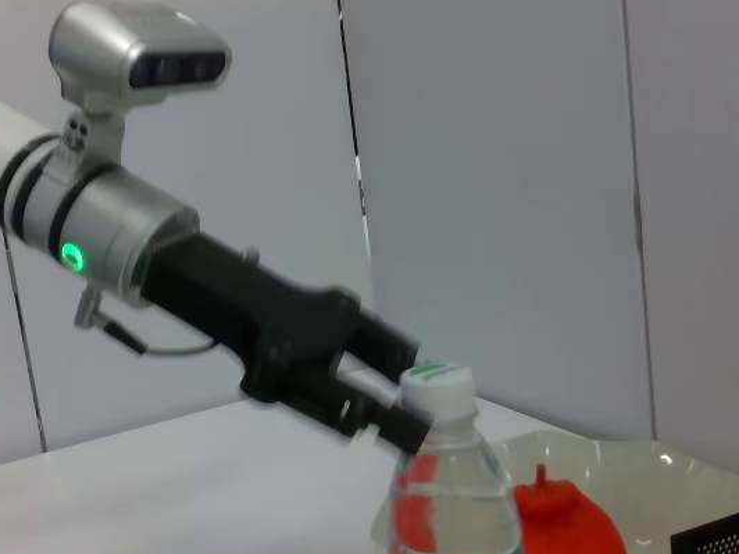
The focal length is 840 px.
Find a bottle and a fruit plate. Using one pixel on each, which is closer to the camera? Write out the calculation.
Bottle: pixel (453, 511), depth ~ 35.9 cm
Fruit plate: pixel (657, 492), depth ~ 54.7 cm
Depths: 35.9 < 54.7
Closer: bottle
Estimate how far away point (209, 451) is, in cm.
80.8
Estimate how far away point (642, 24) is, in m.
0.613
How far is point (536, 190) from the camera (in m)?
0.743
